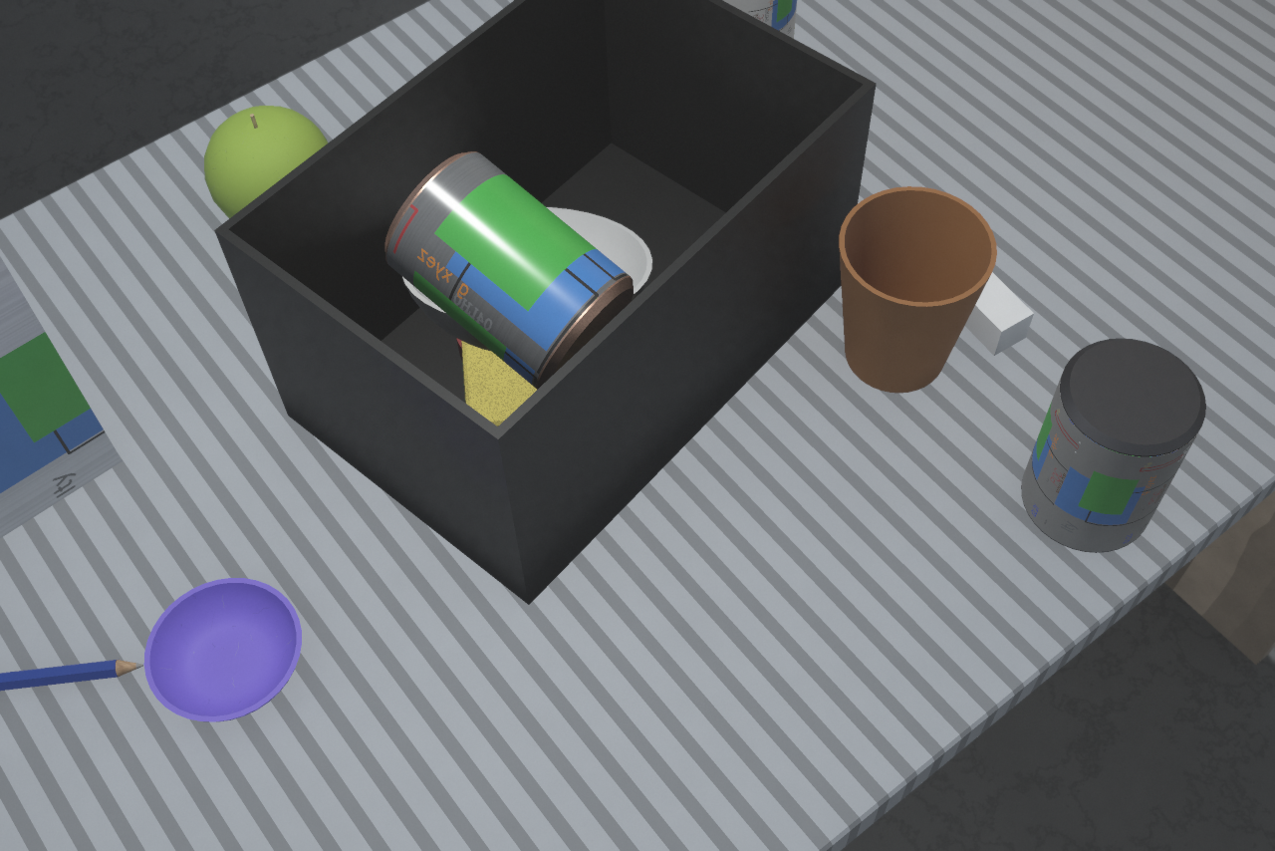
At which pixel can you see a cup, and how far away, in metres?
(912, 266), 0.882 metres

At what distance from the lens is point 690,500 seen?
84.6cm

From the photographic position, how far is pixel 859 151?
0.828 metres

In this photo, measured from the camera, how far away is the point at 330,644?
800mm

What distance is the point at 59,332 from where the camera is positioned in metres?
0.924

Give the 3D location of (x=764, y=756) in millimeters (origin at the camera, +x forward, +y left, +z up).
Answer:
(759, -66, -173)

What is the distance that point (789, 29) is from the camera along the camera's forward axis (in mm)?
943

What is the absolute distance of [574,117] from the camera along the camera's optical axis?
945 millimetres

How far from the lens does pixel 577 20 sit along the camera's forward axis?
2.911 ft

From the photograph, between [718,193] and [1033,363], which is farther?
[718,193]

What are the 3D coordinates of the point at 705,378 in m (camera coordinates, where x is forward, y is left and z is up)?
(0.833, -0.039, 0.027)

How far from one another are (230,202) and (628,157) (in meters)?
0.265

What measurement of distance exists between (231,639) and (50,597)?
11.2 cm

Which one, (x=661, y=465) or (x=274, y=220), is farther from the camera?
(x=661, y=465)

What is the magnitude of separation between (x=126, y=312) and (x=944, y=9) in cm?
61.9

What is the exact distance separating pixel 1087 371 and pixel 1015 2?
43.0 centimetres

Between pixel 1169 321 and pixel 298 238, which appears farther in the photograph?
pixel 1169 321

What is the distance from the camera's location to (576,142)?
3.166 feet
